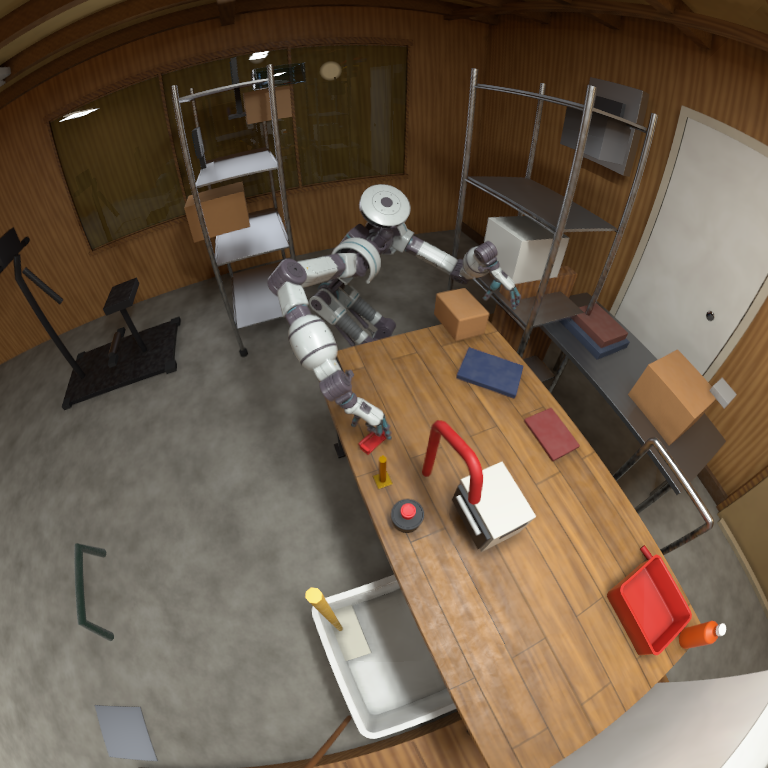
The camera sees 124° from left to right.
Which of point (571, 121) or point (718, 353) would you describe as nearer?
point (571, 121)

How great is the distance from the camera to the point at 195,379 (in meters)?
2.586

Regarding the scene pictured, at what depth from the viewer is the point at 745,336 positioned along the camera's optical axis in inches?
58.16

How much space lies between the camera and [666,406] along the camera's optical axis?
1325mm

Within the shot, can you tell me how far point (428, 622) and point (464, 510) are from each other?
37.5cm

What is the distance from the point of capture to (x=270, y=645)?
1.399 metres

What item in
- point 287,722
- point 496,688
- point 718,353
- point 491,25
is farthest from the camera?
point 491,25

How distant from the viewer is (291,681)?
4.191 feet

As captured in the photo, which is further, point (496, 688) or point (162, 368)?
point (162, 368)

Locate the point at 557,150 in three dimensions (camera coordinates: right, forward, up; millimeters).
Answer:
(1623, 2526, 2184)

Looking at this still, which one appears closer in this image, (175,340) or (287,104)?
(287,104)

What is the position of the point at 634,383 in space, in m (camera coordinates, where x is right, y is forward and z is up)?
(1.382, 1.614, 0.003)

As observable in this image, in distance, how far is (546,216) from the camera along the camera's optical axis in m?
1.397

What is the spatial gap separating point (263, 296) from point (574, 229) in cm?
243.9

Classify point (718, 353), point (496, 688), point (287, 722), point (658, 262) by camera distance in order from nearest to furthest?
point (496, 688) → point (287, 722) → point (718, 353) → point (658, 262)

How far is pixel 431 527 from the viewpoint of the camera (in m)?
1.115

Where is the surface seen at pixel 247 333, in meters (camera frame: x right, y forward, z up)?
(-1.206, 2.945, 0.446)

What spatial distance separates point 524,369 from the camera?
1.599 m

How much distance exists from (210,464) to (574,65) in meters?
4.304

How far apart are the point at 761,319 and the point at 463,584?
246.8cm

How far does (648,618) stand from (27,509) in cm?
390.3

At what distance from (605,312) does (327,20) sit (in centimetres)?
348.9

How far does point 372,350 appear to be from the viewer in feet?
5.483
